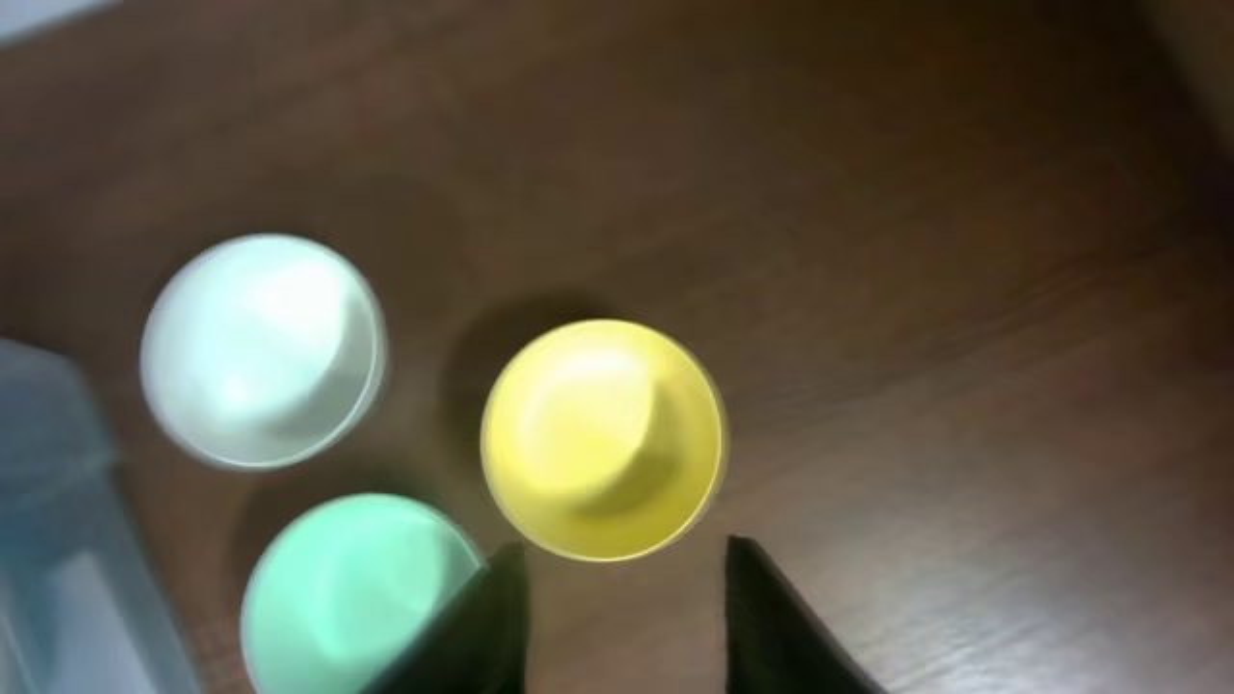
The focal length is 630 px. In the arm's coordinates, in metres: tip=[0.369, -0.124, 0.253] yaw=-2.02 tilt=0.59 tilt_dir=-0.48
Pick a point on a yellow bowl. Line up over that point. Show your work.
Yellow bowl: at (602, 430)
Going straight down, the gripper lands at: (602, 483)
Offset right in the picture ≈ 0.000 m
Offset up in the picture ≈ 0.029 m
Picture right, in the arm's axes = (cos(yaw), sin(yaw)) = (cos(-2.02), sin(-2.02)) = (-0.434, -0.901)
Picture up, in the arm's axes = (-sin(yaw), cos(yaw)) = (0.901, -0.434)
Move = offset right × picture right + offset up × picture up = 0.000 × (-0.434, -0.901) + 0.029 × (0.901, -0.434) = (0.026, -0.013) m
New position = tip + move = (0.369, -0.124) + (0.026, -0.013) = (0.395, -0.137) m
Length of the move = √(0.026² + (-0.013)²) = 0.029 m
Lined up before moving (within 0.02 m)? 0.029 ≥ 0.02, so no
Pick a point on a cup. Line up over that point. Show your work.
Cup: at (371, 560)
Going straight down, the gripper lands at: (602, 483)
Offset right in the picture ≈ -0.128 m
Offset up in the picture ≈ -0.044 m
Picture right, in the arm's axes = (cos(yaw), sin(yaw)) = (cos(-2.02), sin(-2.02)) = (-0.434, -0.901)
Picture up, in the arm's axes = (-sin(yaw), cos(yaw)) = (0.901, -0.434)
Move = offset right × picture right + offset up × picture up = -0.128 × (-0.434, -0.901) + (-0.044) × (0.901, -0.434) = (0.016, 0.134) m
New position = tip + move = (0.369, -0.124) + (0.016, 0.134) = (0.385, 0.010) m
Length of the move = √(0.016² + 0.134²) = 0.135 m
Lined up before moving (within 0.02 m)? 0.135 ≥ 0.02, so no
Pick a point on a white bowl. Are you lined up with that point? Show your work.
White bowl: at (263, 340)
Going straight down, the gripper lands at: (602, 483)
Offset right in the picture ≈ -0.196 m
Offset up in the picture ≈ 0.078 m
Picture right, in the arm's axes = (cos(yaw), sin(yaw)) = (cos(-2.02), sin(-2.02)) = (-0.434, -0.901)
Picture up, in the arm's axes = (-sin(yaw), cos(yaw)) = (0.901, -0.434)
Move = offset right × picture right + offset up × picture up = -0.196 × (-0.434, -0.901) + 0.078 × (0.901, -0.434) = (0.155, 0.143) m
New position = tip + move = (0.369, -0.124) + (0.155, 0.143) = (0.524, 0.019) m
Length of the move = √(0.155² + 0.143²) = 0.211 m
Lined up (within 0.02 m)? 0.211 ≥ 0.02, so no
